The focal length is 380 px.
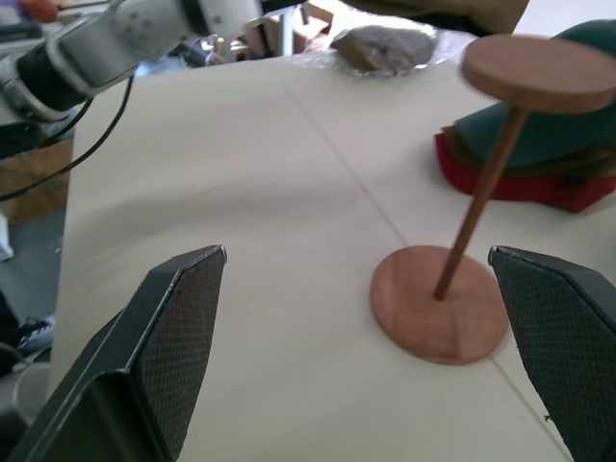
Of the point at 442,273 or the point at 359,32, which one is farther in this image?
the point at 359,32

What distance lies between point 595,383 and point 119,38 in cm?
38.5

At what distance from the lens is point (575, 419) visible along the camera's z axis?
0.070 m

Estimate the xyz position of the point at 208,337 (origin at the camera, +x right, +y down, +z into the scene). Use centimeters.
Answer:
(-2.3, 2.5, 9.0)

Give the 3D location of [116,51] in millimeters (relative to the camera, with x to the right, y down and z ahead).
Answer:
(-164, -158, 330)

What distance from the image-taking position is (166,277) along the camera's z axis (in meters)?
0.072

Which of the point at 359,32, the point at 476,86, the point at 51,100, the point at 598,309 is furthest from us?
the point at 359,32

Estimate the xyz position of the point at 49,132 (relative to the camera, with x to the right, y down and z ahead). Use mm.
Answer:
(-253, -98, 374)

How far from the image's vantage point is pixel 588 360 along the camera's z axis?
66mm

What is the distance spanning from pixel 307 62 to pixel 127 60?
562mm

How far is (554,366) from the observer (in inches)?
2.97

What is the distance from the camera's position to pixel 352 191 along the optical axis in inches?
20.59

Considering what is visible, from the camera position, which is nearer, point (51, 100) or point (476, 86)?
point (476, 86)

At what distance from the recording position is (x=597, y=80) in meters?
0.220

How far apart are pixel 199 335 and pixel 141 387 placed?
0.083ft

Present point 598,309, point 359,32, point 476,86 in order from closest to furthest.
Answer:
1. point 598,309
2. point 476,86
3. point 359,32

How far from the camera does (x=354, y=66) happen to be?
0.768 meters

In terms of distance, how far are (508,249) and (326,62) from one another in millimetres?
817

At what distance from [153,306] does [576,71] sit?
27.6cm

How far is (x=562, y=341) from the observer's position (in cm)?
7.3

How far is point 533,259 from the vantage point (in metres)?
0.084

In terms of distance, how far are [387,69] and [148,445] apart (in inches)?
31.65

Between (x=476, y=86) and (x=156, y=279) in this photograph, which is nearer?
(x=156, y=279)
